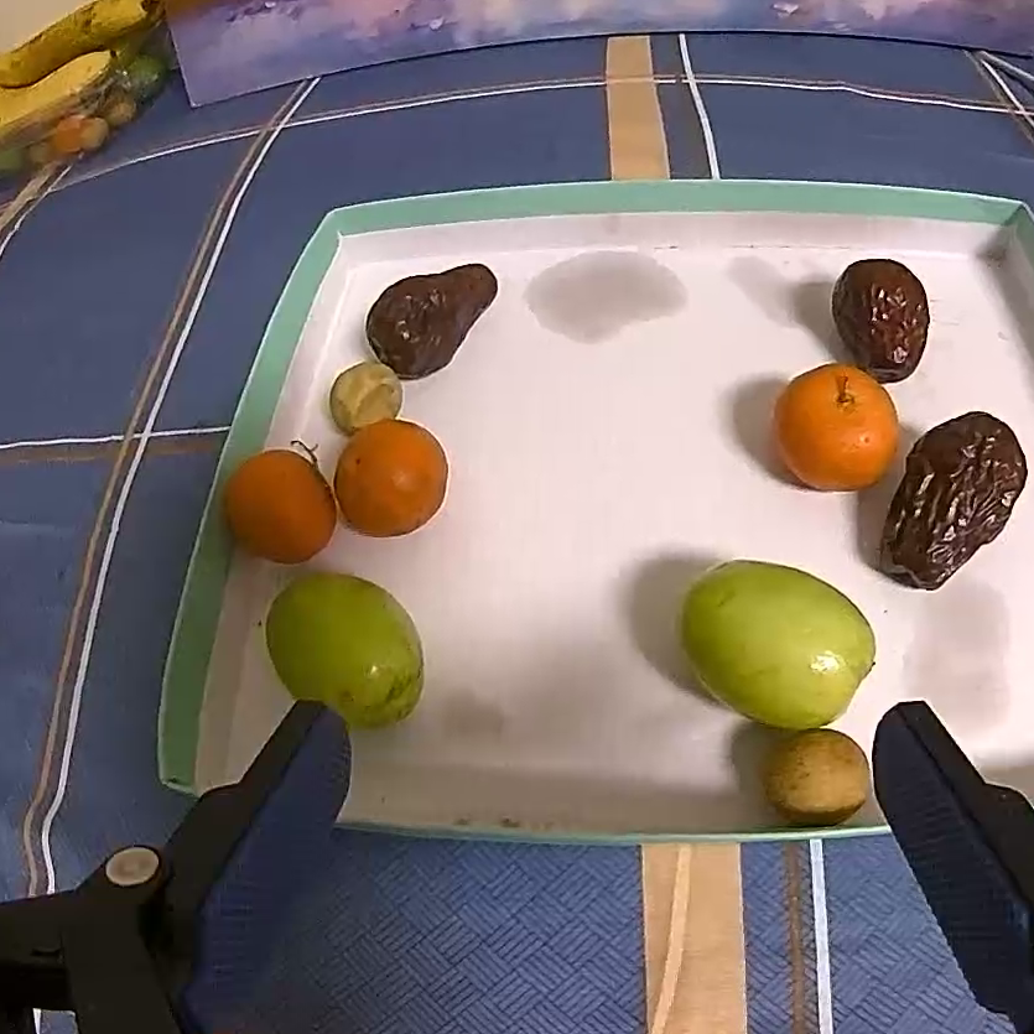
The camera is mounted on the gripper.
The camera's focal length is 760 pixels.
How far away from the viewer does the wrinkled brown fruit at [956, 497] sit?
In this image, the depth of the wrinkled brown fruit at [956, 497] is roughly 199 millimetres.
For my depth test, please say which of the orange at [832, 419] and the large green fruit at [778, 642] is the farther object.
In terms of distance to the camera, between the orange at [832, 419] and the large green fruit at [778, 642] the larger belongs to the orange.
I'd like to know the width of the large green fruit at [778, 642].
The breadth of the large green fruit at [778, 642] is about 49 millimetres.
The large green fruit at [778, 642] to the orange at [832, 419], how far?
The actual distance between the large green fruit at [778, 642] and the orange at [832, 419] is close to 72 millimetres.
